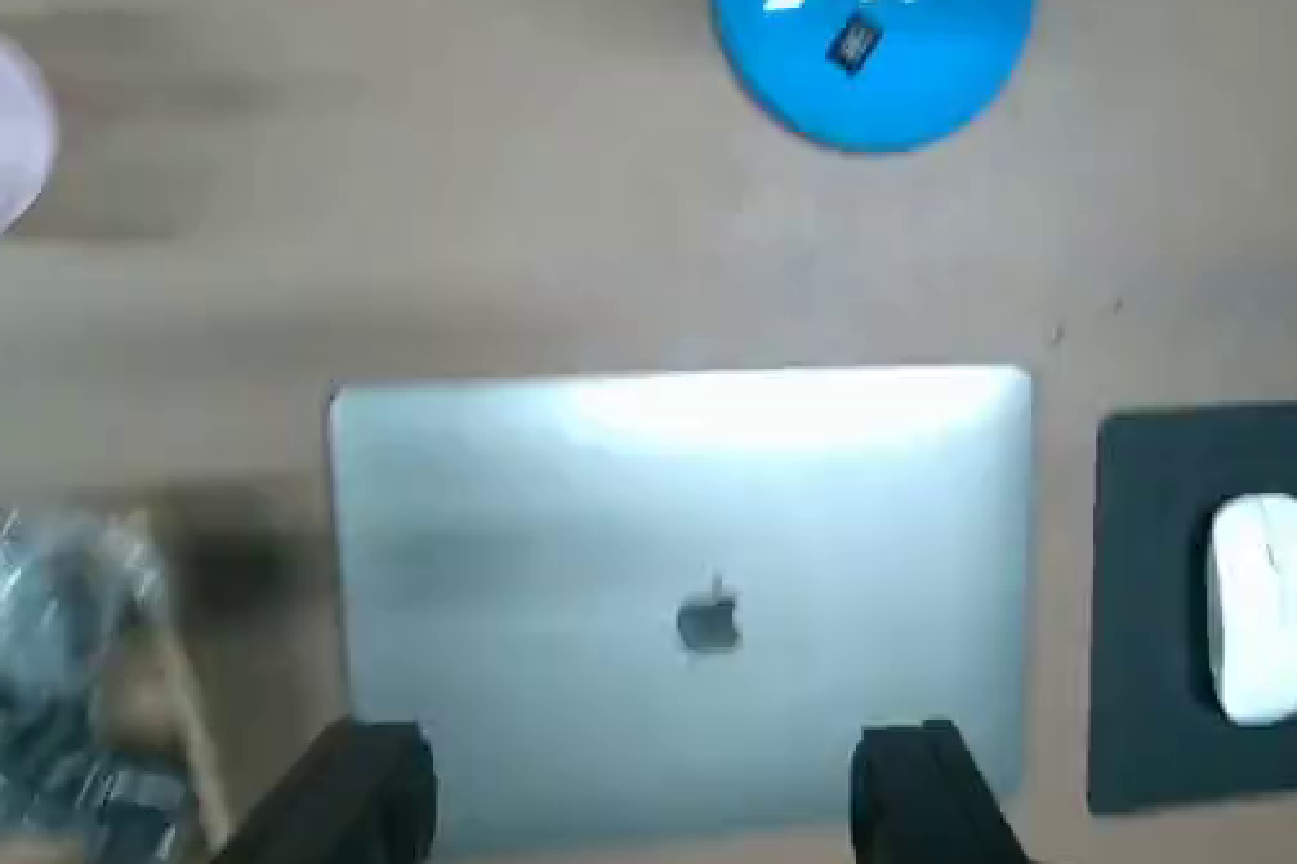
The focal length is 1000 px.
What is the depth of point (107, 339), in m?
0.389
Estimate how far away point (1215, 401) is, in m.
0.475
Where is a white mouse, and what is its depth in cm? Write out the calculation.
Position in the image: (1264, 555)
Opposite edges: (1269, 493), (1269, 723)
Span in the image = 723 - 493 = 230 px
Real span ≈ 11.4 cm
Depth = focal length * real span / span in the image = 1000 * 11.4 / 230 = 49.6 cm
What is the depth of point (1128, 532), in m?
0.476
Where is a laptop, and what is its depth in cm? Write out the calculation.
Position in the image: (640, 599)
Opposite edges: (345, 622), (1028, 597)
Span in the image = sqrt((1028 - 345)^2 + (622 - 597)^2) = 683 px
Real span ≈ 30.7 cm
Depth = focal length * real span / span in the image = 1000 * 30.7 / 683 = 44.9 cm
